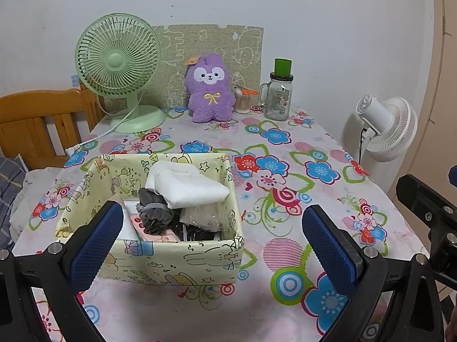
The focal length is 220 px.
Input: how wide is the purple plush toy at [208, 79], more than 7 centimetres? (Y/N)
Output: Y
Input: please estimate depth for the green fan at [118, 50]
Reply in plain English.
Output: The green fan at [118, 50] lies at roughly 43.5 centimetres from the camera.
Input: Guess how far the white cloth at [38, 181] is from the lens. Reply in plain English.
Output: The camera sees the white cloth at [38, 181] at a depth of 51.3 centimetres.
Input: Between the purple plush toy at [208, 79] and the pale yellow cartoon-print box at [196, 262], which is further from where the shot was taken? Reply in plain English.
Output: Between the purple plush toy at [208, 79] and the pale yellow cartoon-print box at [196, 262], the one that lies farther from the camera is the purple plush toy.
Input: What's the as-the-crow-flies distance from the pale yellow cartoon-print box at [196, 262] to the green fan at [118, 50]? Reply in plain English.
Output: The green fan at [118, 50] lies at a distance from the pale yellow cartoon-print box at [196, 262] of about 45.7 centimetres.
